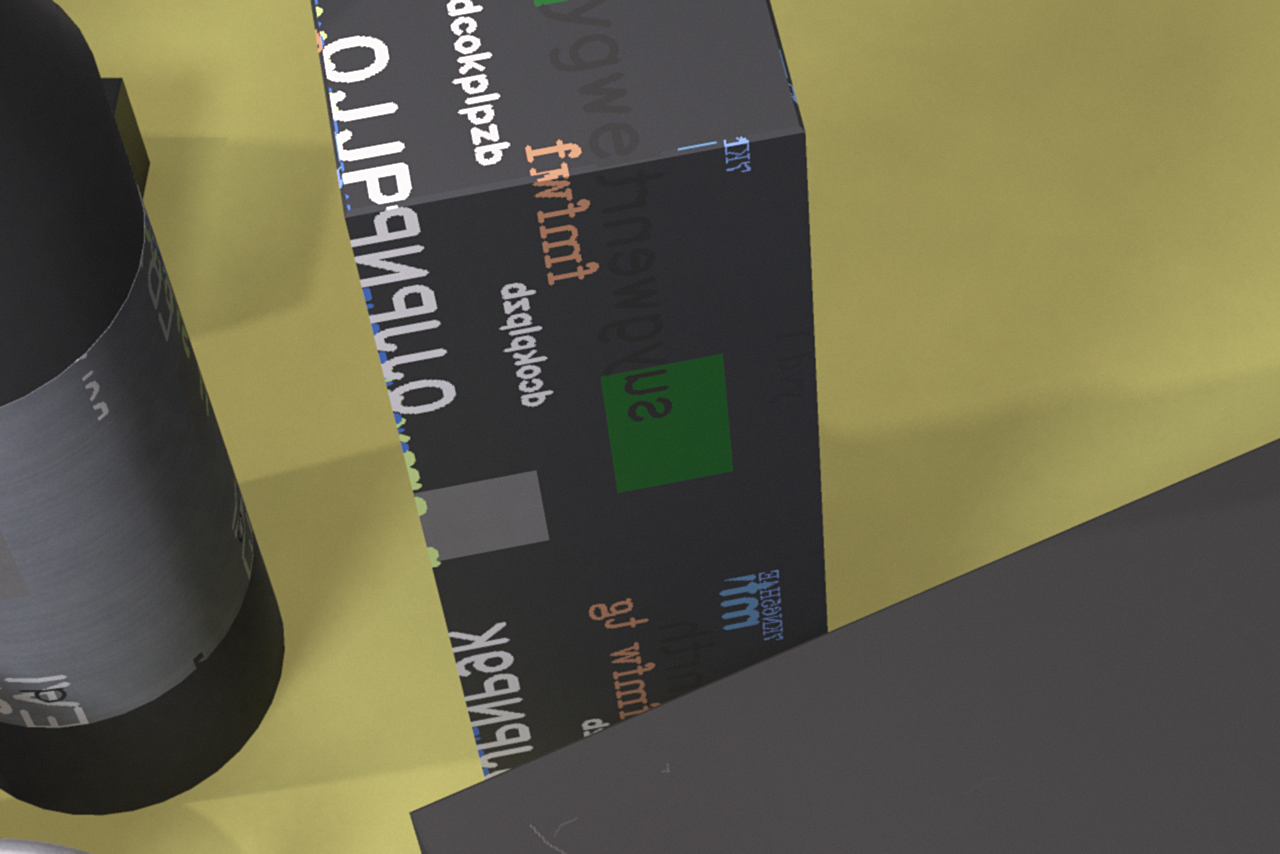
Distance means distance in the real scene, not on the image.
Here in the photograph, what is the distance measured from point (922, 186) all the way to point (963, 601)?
0.176 m

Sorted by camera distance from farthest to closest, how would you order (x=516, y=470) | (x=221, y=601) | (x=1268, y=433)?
(x=1268, y=433) → (x=221, y=601) → (x=516, y=470)

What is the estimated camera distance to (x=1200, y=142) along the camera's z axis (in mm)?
739

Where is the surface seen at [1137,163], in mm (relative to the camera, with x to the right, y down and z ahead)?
(119, -63, 737)

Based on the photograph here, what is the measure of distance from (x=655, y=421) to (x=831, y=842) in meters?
0.084

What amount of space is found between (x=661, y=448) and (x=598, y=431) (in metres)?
0.014

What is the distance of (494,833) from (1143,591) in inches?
5.16

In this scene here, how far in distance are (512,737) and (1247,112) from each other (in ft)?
0.814

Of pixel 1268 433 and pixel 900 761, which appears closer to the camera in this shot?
pixel 900 761

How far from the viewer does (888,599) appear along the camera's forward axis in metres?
0.675

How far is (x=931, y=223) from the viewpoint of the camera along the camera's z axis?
731mm

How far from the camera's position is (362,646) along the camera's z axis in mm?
678

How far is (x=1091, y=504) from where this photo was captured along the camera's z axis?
0.685 metres

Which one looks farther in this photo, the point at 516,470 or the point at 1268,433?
the point at 1268,433

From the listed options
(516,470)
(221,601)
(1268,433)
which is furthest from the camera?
(1268,433)

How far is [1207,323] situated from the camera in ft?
2.328

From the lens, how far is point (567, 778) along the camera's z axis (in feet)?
1.876

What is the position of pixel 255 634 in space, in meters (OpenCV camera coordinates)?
(-0.081, 0.044, 0.652)

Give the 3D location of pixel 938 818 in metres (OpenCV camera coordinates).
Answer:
(0.054, 0.071, 0.562)

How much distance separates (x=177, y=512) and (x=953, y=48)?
0.259 meters

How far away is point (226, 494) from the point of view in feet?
2.037

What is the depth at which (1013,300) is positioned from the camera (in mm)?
717
